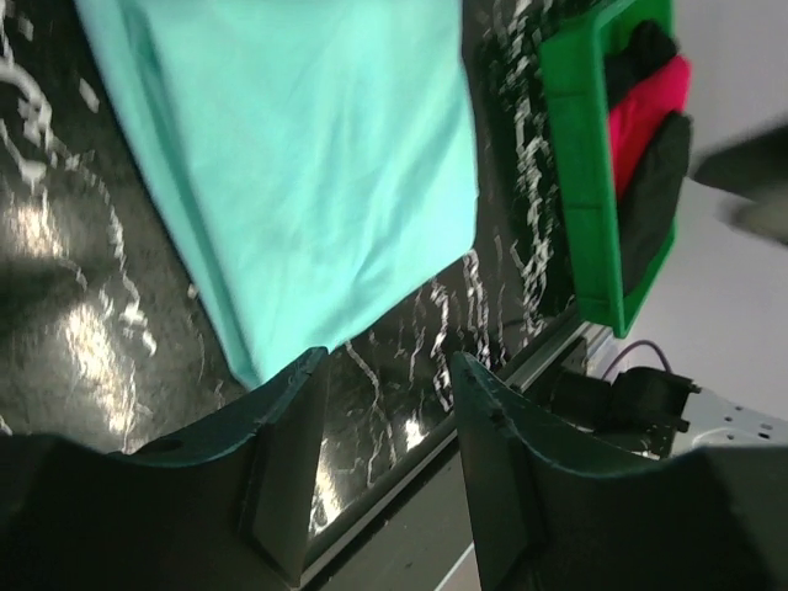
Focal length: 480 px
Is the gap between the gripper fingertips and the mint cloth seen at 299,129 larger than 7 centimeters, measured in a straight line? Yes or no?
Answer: Yes.
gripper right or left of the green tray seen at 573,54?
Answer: Left.
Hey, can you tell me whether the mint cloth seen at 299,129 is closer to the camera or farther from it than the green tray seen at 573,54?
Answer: Closer.
